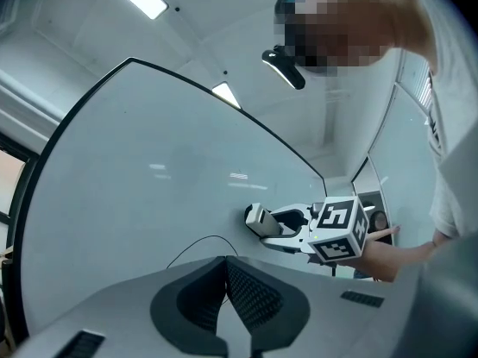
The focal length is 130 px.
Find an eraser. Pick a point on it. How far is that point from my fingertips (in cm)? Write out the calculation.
Where the fingertips would meet: pixel (233, 255), depth ~ 11.0 cm
Eraser: pixel (262, 220), depth ~ 25.7 cm
Forward = object depth - fingertip depth = 25.7 - 11.0 = 14.7 cm
Right of the fingertips ~ 7.0 cm
Down from the fingertips ~ -0.2 cm
Distance = sqrt(forward**2 + right**2 + down**2) = sqrt(14.7**2 + 7.0**2 + (-0.2)**2) = 16.3 cm
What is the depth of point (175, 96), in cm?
28.3
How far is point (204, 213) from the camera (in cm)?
25.4
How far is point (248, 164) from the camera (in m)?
0.365
